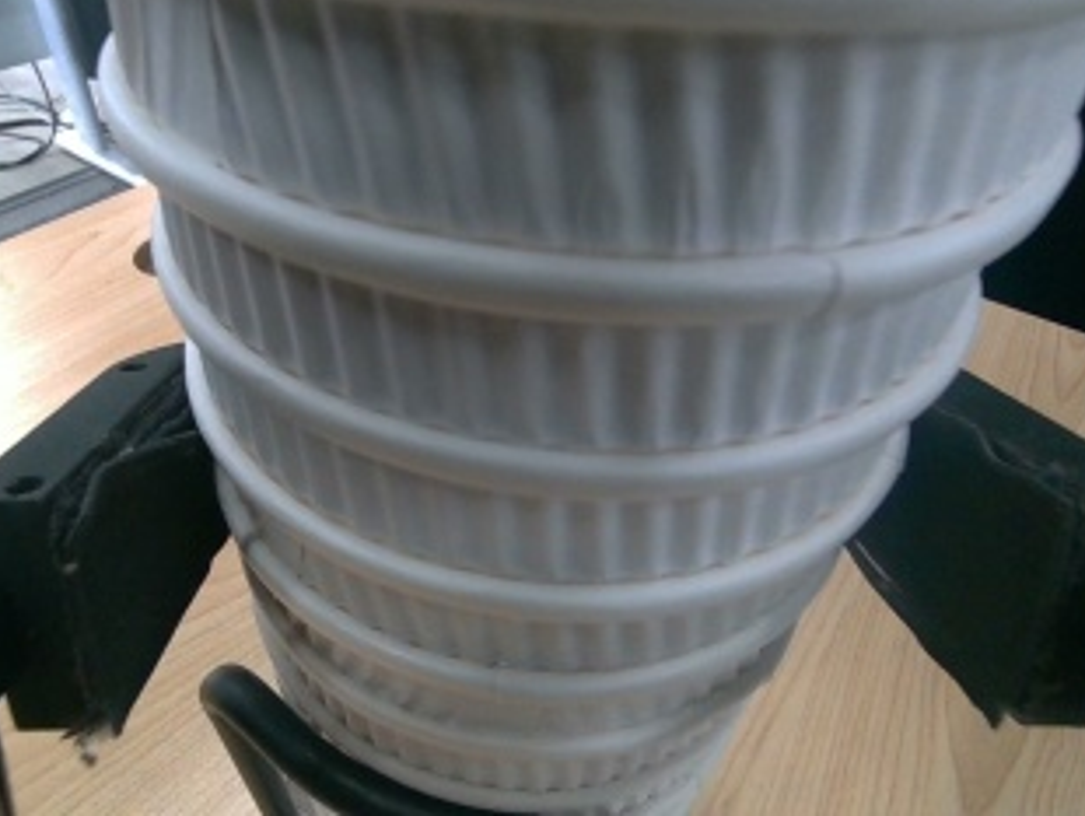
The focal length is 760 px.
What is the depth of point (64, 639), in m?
0.070
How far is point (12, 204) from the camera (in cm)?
160.7
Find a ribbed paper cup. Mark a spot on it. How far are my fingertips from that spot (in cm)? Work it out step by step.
Where the fingertips would meet: at (547, 409), depth: about 11.2 cm
Ribbed paper cup: at (666, 117), depth: about 3.4 cm
Forward = object depth - fingertip depth = 3.4 - 11.2 = -7.8 cm
Right of the fingertips: about -0.1 cm
Down from the fingertips: about -1.5 cm
Distance = sqrt(forward^2 + right^2 + down^2) = sqrt((-7.8)^2 + (-0.1)^2 + (-1.5)^2) = 7.9 cm
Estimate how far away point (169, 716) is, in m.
0.227
